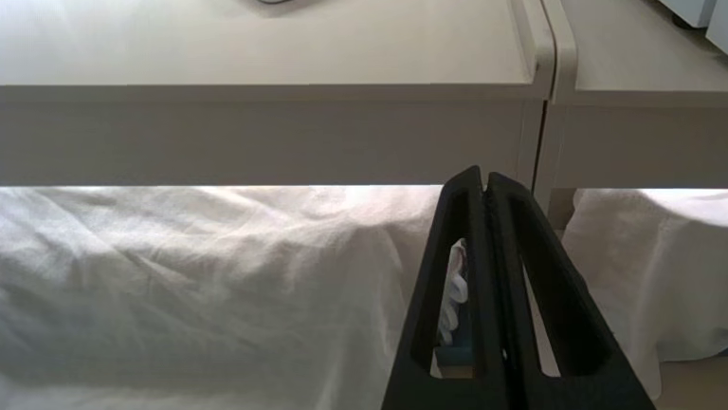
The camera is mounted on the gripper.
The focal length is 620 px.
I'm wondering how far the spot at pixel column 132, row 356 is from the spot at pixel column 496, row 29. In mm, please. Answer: 631
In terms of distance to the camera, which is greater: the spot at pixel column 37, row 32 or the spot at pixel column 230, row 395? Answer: spot at pixel column 230, row 395
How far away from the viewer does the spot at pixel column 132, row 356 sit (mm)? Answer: 841
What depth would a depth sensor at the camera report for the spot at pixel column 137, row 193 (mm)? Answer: 837
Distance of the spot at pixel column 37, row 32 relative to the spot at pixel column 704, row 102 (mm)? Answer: 536
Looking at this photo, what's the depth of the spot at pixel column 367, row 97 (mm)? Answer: 463
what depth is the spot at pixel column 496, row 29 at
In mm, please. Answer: 507
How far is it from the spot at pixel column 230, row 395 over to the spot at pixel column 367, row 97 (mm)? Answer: 515
